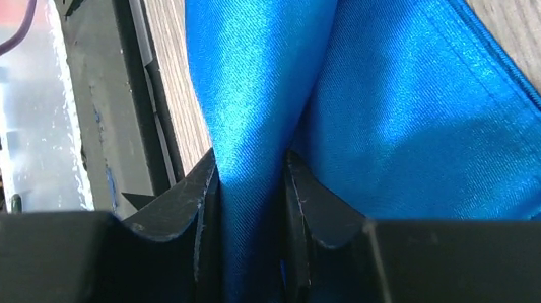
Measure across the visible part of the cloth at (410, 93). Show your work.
Physical size ≈ 8.4 cm
Opposite edges: (205, 117), (526, 80)
Apparent size = √((526 − 205)² + (117 − 80)²) = 323 px
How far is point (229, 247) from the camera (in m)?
0.109
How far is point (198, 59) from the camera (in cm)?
12.2
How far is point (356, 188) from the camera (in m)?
0.123
